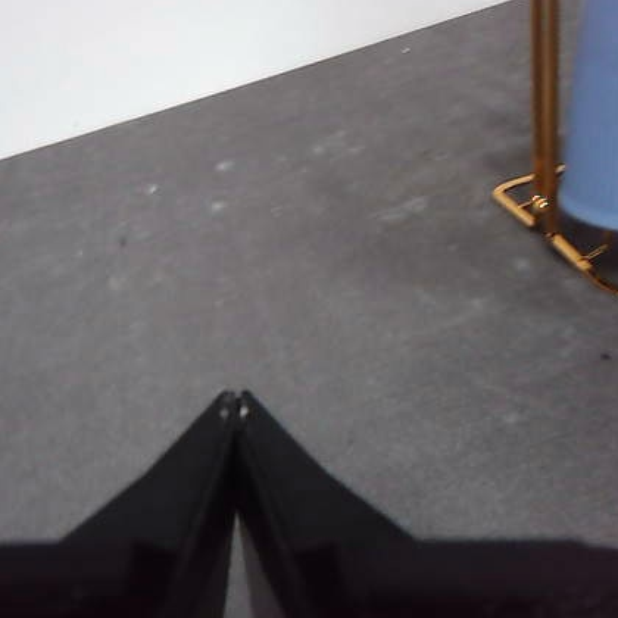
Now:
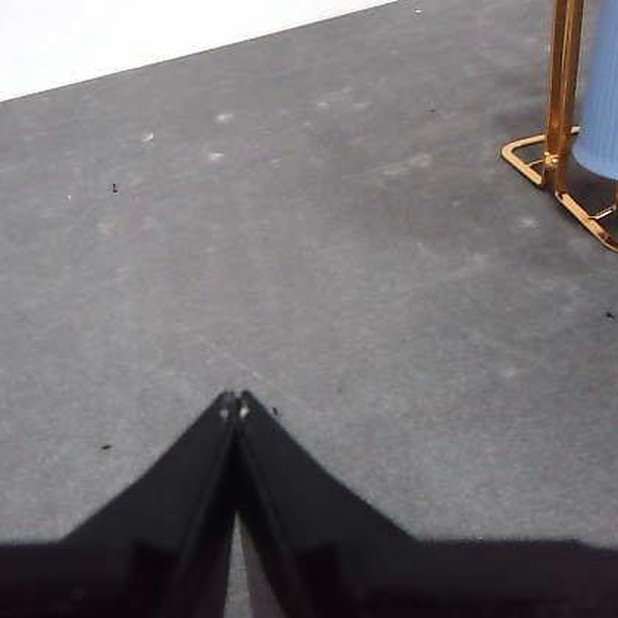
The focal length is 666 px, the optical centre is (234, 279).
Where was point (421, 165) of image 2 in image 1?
[417, 209]
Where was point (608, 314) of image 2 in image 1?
[604, 356]
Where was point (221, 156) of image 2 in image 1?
[224, 206]
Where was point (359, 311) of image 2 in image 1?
[365, 360]
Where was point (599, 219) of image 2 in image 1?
[591, 259]
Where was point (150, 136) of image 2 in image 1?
[154, 187]
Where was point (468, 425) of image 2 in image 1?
[475, 473]
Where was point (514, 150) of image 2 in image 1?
[505, 191]
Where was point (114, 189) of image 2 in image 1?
[122, 243]
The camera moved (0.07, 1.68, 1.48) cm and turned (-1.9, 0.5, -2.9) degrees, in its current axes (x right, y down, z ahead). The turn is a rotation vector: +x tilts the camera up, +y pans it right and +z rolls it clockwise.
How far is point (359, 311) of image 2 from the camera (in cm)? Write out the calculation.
Same point in image 1: (365, 360)
Lens distortion: small
With the camera's turn undone = (365, 360) rotated by (1.9, -0.5, 2.9) degrees = (355, 344)
Parallax in y = 344 − 311 = 33 px
Pixels from centre = 344 − 279 = 65 px
Depth = (focal length × move down − pixels from centre × move ahead) / parallax = (666 × 1.68 − 65 × 1.48) / 33 = (1118.88 − 96.2) / 33 = 1022.68 / 33 = 31.0 cm
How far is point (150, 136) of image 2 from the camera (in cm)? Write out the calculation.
Same point in image 1: (154, 187)
Lens distortion: small
With the camera's turn undone = (154, 187) rotated by (1.9, -0.5, 2.9) degrees = (153, 160)
Parallax in y = 160 − 136 = 24 px
Pixels from centre = 160 − 279 = -119 px
Depth = (focal length × move down − pixels from centre × move ahead) / parallax = (666 × 1.68 − (-119) × 1.48) / 24 = (1118.88 − (-176.12)) / 24 = 1295 / 24 = 54.0 cm
